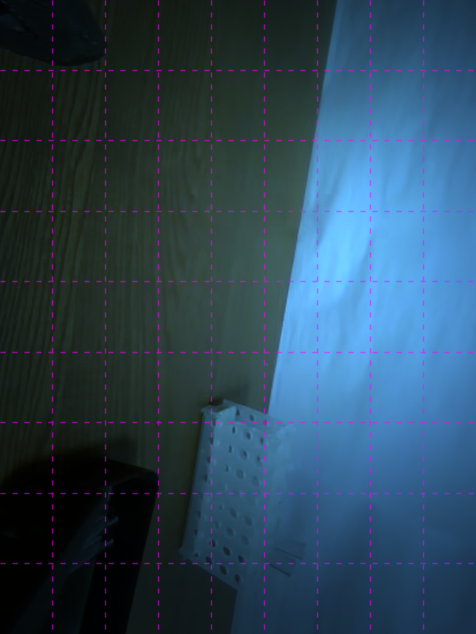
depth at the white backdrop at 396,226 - 0.564 m
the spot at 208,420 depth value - 0.498 m
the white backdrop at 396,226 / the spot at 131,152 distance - 0.382 m
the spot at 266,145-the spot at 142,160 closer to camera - The spot at 142,160
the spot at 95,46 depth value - 0.085 m
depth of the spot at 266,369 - 0.634 m
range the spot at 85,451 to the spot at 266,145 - 0.376 m
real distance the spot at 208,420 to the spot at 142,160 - 0.296 m
